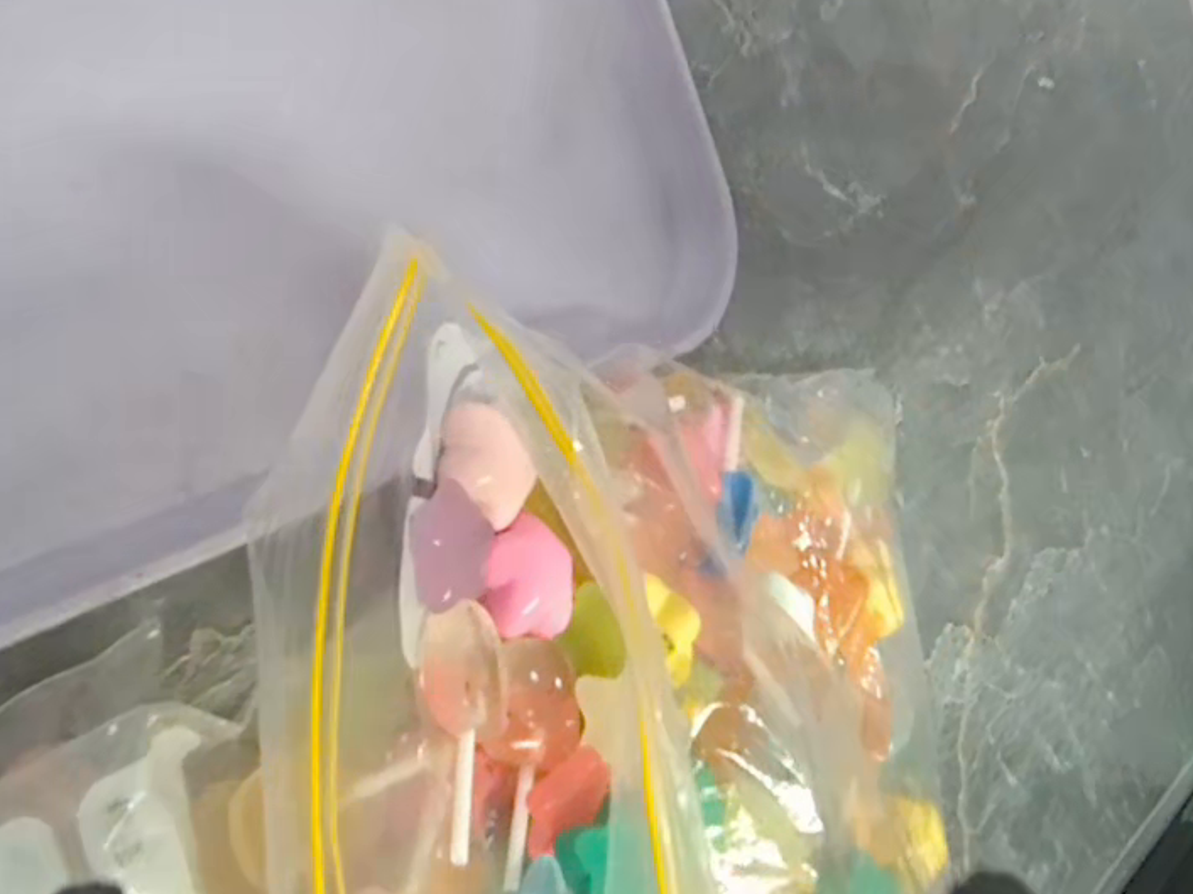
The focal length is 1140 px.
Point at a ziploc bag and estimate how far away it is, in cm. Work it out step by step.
Location: (492, 883)
Opposite edges: (268, 792), (688, 779)
Size in pixels = √((688 - 268)² + (792 - 779)²) = 420 px
Actual size ≈ 6.7 cm
Depth = focal length × actual size / size in pixels = 1140 × 6.7 / 420 = 18.2 cm
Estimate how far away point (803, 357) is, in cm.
31.7
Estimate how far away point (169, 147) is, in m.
0.213
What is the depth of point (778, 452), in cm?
27.2
